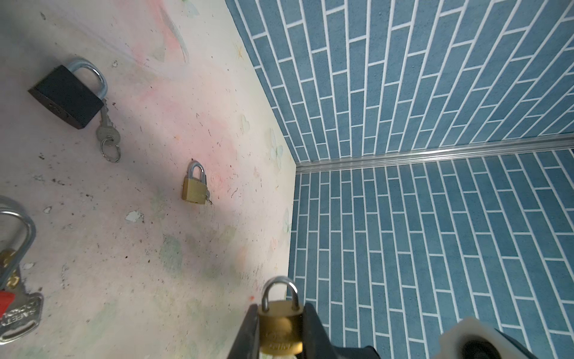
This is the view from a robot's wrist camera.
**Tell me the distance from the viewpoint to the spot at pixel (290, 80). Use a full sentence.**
Looking through the camera, the spot at pixel (290, 80) is about 21.1 in away.

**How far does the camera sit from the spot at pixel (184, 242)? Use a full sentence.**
Measured from the camera, the spot at pixel (184, 242) is 10.3 in away.

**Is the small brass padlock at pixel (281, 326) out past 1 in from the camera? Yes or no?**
Yes.

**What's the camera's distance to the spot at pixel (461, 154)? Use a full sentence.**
As far as I can tell, the spot at pixel (461, 154) is 26.9 in from the camera.

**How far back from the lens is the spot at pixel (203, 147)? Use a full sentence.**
The z-distance from the camera to the spot at pixel (203, 147) is 12.0 in.

